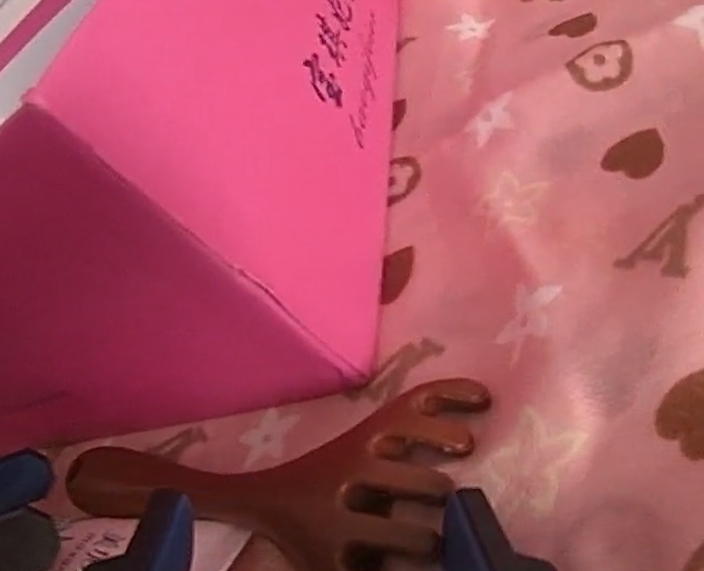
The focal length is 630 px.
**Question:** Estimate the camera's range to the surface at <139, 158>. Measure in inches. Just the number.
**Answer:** 4.5

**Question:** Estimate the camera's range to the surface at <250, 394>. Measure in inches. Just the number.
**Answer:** 6.9

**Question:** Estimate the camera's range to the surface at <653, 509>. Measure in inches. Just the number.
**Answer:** 4.0

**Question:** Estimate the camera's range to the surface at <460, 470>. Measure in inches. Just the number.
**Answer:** 5.1

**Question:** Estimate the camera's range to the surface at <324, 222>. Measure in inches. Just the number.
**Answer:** 6.6

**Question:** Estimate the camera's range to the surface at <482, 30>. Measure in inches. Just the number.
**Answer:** 9.5

